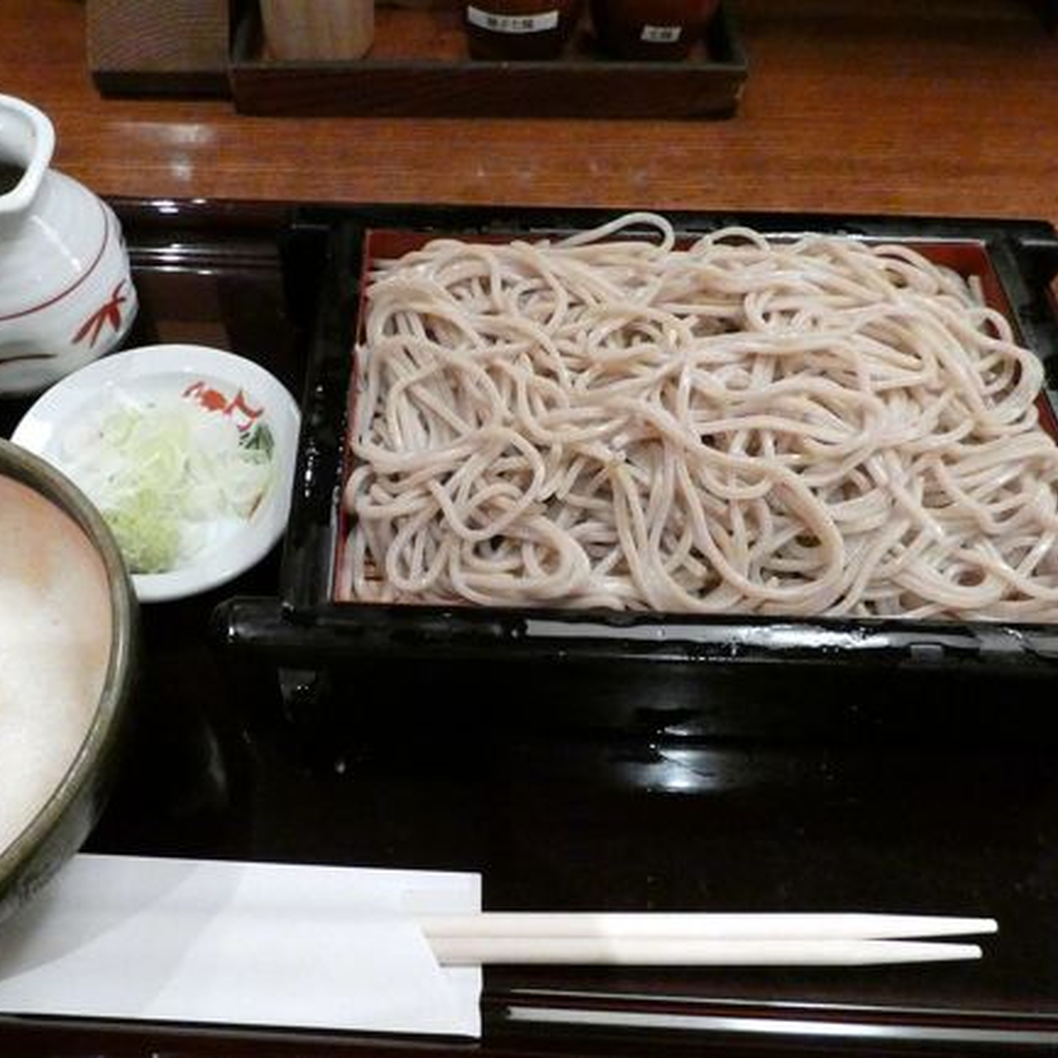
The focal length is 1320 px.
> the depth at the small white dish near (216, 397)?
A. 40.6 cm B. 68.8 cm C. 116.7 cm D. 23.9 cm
A.
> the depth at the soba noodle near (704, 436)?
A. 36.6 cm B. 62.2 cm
A.
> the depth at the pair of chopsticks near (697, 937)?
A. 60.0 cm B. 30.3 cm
B.
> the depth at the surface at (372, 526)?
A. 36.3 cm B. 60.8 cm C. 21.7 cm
A.
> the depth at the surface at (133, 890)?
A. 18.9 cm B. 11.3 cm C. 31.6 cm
C.
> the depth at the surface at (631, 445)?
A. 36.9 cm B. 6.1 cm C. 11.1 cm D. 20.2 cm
A.
